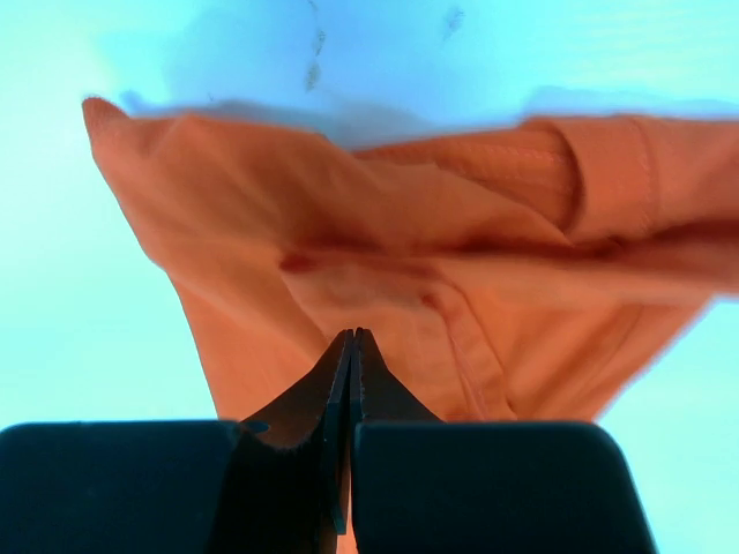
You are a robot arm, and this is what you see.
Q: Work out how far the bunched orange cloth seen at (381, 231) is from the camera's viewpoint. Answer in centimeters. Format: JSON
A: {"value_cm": 16.0}
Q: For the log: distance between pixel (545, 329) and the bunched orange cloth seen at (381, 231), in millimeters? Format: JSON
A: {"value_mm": 75}
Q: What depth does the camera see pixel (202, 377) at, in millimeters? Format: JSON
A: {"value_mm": 254}
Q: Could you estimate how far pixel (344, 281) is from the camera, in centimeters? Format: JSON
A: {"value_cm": 16.6}
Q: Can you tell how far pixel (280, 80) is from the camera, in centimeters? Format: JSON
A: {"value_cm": 14.7}
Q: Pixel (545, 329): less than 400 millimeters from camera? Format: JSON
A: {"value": true}
